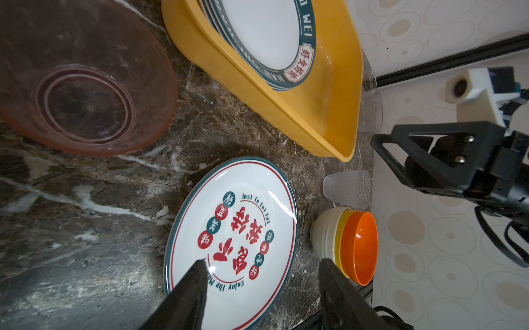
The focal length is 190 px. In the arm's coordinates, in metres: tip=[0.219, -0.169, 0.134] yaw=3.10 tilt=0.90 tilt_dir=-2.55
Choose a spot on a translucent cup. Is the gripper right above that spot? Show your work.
Translucent cup: at (83, 80)
Where the gripper would land: (176, 228)
Offset right in the picture ≈ -0.062 m
Offset up in the picture ≈ 0.114 m
Picture right, in the arm's axes = (cos(yaw), sin(yaw)) = (cos(3.10), sin(3.10)) = (-0.999, 0.042)
Picture up, in the arm's axes = (-sin(yaw), cos(yaw)) = (-0.042, -0.999)
Move = offset right * picture right + offset up * picture up = -0.062 * (-0.999, 0.042) + 0.114 * (-0.042, -0.999) = (0.057, -0.116) m
New position = tip + move = (0.219, -0.169) + (0.057, -0.116) = (0.276, -0.285) m
Length of the move = sqrt(0.057^2 + (-0.116)^2) = 0.129 m
Lined up (within 0.02 m)? 0.129 >= 0.02, so no
